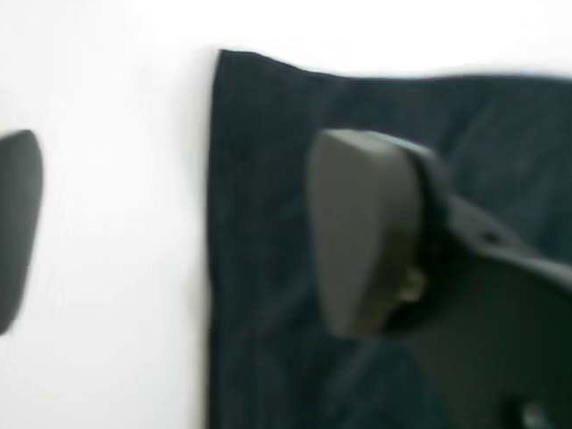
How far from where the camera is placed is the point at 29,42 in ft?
0.506

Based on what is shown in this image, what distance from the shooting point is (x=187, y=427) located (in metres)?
0.186

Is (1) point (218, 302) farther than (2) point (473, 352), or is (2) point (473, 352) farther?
(1) point (218, 302)

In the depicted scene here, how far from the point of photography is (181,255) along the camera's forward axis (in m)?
0.177

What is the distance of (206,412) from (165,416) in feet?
0.052

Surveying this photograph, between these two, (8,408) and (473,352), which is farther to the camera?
(8,408)

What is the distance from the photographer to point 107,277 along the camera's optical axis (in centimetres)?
17.1

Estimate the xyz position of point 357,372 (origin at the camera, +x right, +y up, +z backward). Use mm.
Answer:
(27, -64, -209)

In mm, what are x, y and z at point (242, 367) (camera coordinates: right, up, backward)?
(-18, -60, -192)

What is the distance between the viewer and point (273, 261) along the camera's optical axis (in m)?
0.190

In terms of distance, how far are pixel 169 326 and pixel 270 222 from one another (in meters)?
0.055

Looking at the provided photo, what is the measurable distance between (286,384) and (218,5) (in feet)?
0.487

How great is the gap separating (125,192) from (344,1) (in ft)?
0.356

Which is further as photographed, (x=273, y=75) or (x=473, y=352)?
(x=273, y=75)

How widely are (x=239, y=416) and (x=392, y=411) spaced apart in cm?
6.5

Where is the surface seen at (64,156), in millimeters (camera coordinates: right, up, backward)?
(-80, 21, -162)

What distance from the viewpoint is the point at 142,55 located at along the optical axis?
0.166m

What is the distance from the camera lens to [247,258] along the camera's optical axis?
0.186m

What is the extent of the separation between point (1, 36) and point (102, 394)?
137 mm

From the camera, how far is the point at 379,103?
0.198 meters

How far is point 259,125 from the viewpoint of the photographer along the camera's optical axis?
180 millimetres
